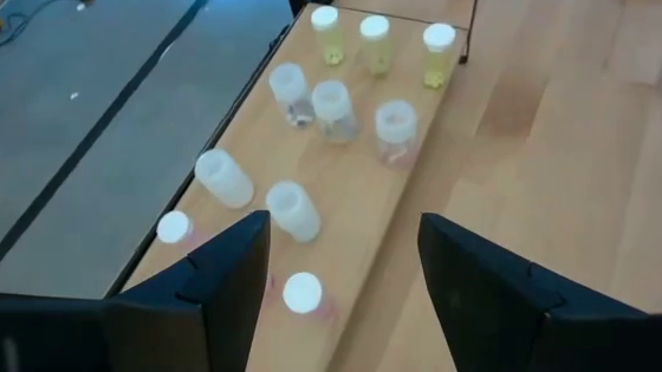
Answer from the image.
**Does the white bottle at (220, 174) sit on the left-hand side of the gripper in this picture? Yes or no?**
yes

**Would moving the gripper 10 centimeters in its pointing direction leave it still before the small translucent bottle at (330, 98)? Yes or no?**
yes

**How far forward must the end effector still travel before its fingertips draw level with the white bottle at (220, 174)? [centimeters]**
roughly 20.1 centimeters

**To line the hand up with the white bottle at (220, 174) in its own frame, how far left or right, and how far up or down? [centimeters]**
left by 8.7 centimeters and down by 6.0 centimeters

